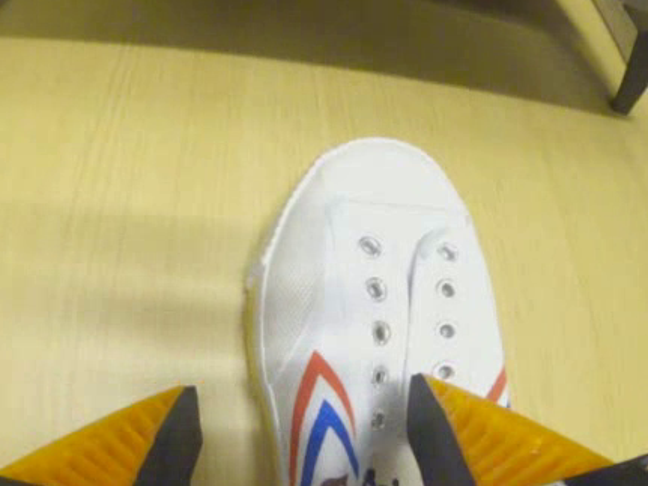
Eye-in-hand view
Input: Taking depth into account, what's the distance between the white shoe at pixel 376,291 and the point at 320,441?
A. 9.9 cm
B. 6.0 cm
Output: B.
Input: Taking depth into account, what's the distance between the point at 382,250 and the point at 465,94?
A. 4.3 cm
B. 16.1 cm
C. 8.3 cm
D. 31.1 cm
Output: B.
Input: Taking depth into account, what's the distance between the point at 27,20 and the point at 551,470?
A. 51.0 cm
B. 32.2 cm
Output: B.
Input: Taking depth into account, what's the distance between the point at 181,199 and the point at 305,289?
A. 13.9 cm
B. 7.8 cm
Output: B.
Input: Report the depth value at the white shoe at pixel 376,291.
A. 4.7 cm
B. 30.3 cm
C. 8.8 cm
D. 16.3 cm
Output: D.
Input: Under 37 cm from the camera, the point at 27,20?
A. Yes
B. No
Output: A.
